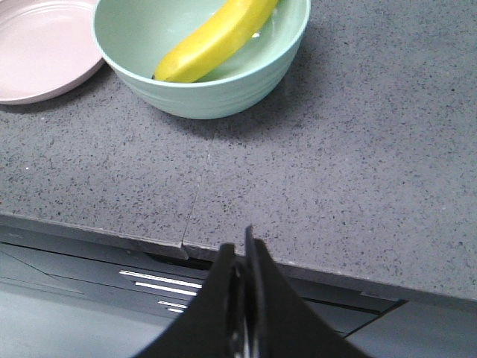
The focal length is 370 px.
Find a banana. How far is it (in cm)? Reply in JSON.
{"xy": [239, 19], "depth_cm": 35.7}
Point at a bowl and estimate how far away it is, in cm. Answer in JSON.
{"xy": [135, 33], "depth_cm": 38.0}
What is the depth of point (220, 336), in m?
0.07
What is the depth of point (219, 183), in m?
0.35
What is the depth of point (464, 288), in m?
0.29
